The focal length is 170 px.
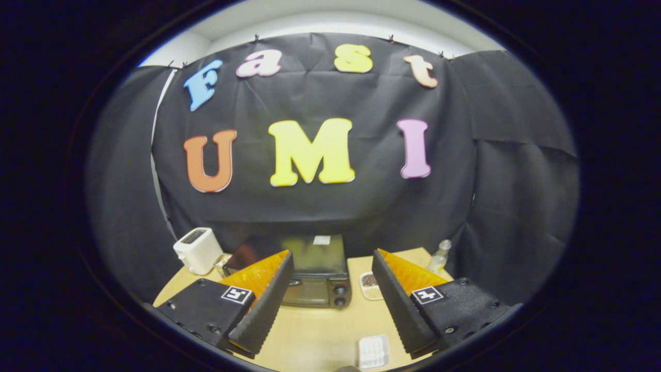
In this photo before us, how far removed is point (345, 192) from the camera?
2.257 ft

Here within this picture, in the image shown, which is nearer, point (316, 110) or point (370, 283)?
point (370, 283)

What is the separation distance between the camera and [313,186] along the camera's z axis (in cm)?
67.4

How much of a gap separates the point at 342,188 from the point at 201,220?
0.731 metres

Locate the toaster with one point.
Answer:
(198,250)

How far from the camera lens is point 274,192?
0.660 metres

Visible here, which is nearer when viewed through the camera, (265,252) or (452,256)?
(265,252)

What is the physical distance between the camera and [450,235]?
77.9 cm

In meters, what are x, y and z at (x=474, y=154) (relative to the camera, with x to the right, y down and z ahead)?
(0.818, -0.230, 0.695)

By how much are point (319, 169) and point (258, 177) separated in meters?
0.260

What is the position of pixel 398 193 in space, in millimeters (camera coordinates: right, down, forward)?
(283, 26, 702)

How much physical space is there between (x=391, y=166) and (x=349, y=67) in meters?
0.585

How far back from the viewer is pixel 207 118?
55.5 centimetres

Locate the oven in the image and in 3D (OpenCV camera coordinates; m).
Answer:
(315, 272), at (-0.047, 0.225, 0.342)

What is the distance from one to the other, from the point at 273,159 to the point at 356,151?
0.343 m

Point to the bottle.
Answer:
(439, 256)

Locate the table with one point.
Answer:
(320, 330)

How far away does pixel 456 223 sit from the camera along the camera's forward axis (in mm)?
768

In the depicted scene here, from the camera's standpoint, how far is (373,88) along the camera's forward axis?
0.619 m

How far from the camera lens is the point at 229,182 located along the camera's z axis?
0.625 m
